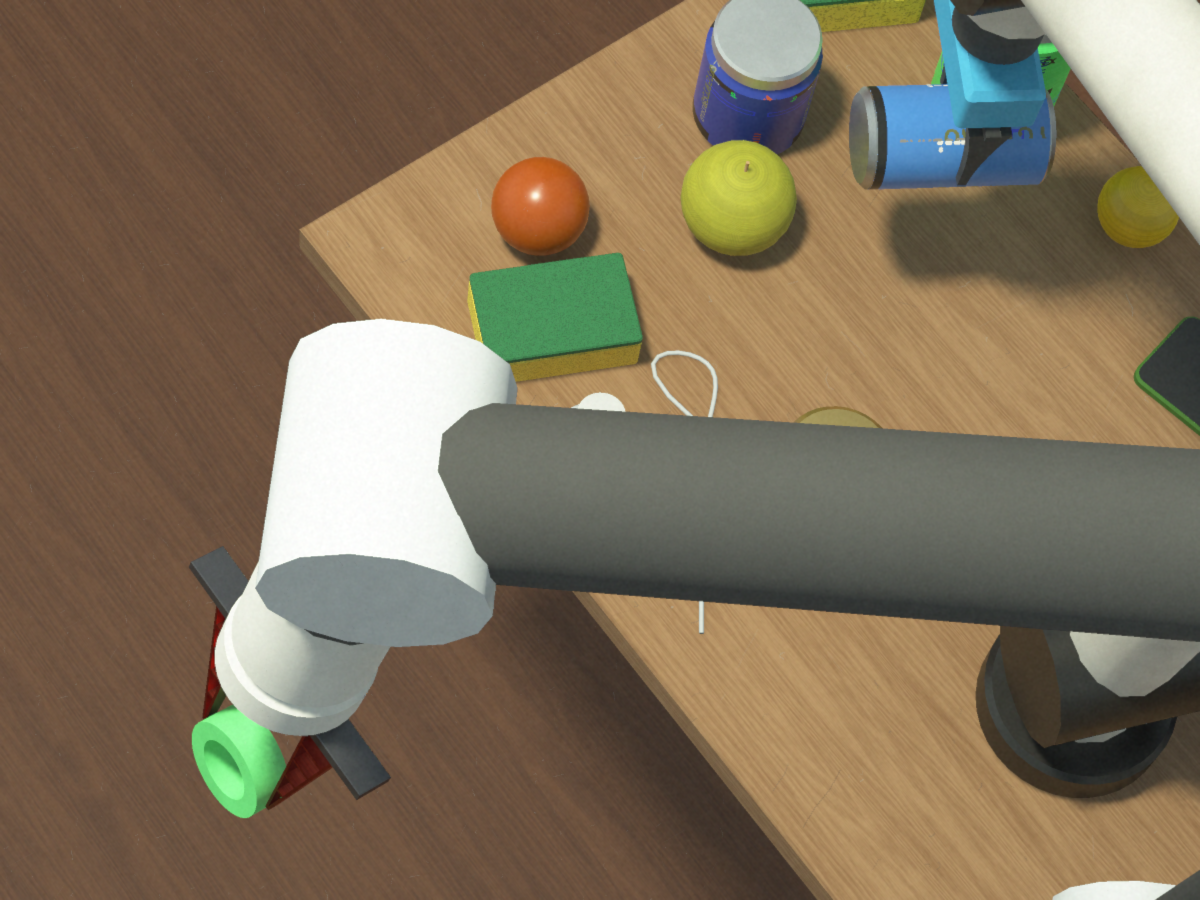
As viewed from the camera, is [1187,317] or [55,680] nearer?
[1187,317]

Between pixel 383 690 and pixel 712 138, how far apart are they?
2.936 feet

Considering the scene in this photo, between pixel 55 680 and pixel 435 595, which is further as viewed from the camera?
pixel 55 680

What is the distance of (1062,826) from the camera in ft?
5.660

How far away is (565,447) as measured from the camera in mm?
1060

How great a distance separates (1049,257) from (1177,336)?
4.11 inches

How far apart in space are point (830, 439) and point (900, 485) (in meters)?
0.036

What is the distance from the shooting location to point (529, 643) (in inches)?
104.66

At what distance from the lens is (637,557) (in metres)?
1.053

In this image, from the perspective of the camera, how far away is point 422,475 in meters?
1.061

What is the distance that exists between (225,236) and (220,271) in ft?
0.136

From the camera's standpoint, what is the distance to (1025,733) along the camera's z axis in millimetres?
1712

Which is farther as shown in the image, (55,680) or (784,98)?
(55,680)

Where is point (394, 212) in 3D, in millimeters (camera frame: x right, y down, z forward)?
(-141, -163, 1873)

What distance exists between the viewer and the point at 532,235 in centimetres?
182.2

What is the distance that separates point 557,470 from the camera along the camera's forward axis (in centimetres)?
105.6

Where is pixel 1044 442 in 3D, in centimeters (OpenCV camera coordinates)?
(17.0, -0.3, 104.2)
